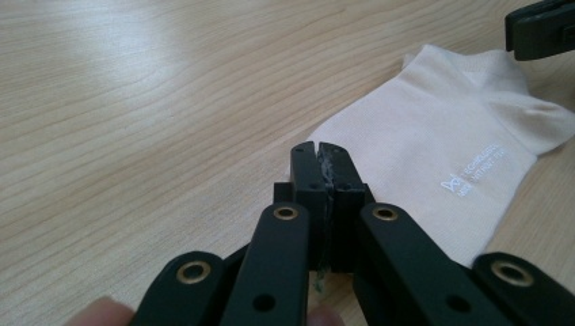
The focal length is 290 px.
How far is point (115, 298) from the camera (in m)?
0.095
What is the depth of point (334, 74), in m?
0.184
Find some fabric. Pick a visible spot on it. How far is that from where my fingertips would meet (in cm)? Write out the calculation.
Where the fingertips would meet: pixel (314, 179), depth ≈ 11.2 cm
Fabric: pixel (446, 133), depth ≈ 15.4 cm
Forward = object depth - fingertip depth = 15.4 - 11.2 = 4.2 cm
Right of the fingertips ≈ 7.4 cm
Down from the fingertips ≈ -2.2 cm
Total distance = √(forward² + right² + down²) = √(4.2² + 7.4² + (-2.2)²) = 8.8 cm
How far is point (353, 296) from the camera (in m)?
0.105
